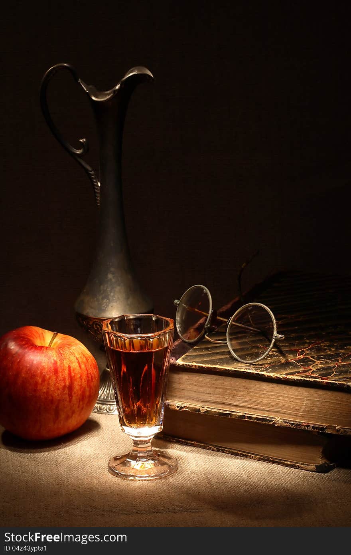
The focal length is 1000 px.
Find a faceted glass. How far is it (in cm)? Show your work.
Position in the image: (140, 389)
Endpoints: (137, 314), (142, 479)
Size in the image = √((142 − 137)² + (479 − 314)²) = 165 px
True size ≈ 11.7 cm
Distance = focal length × true size / size in the image = 1000 × 11.7 / 165 = 70.9 cm
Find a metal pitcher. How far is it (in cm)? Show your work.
Position in the image: (112, 235)
Endpoints: (95, 88), (115, 410)
Size in the image = √((115 − 95)² + (410 − 88)²) = 323 px
True size ≈ 26.4 cm
Distance = focal length × true size / size in the image = 1000 × 26.4 / 323 = 81.7 cm
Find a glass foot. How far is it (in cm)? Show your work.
Position in the image: (143, 465)
Endpoints: (109, 467), (177, 464)
Size in the image = √((177 − 109)² + (467 − 464)²) = 68 px
True size ≈ 4.9 cm
Distance = focal length × true size / size in the image = 1000 × 4.9 / 68 = 72.1 cm
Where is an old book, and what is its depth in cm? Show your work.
Position in the image: (253, 438)
Endpoints: (163, 422), (343, 453)
Size in the image = √((343 − 163)² + (453 − 422)²) = 183 px
True size ≈ 13.2 cm
Distance = focal length × true size / size in the image = 1000 × 13.2 / 183 = 72.1 cm
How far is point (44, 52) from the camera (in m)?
0.966
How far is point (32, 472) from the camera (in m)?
0.710
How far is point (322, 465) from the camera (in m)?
0.704
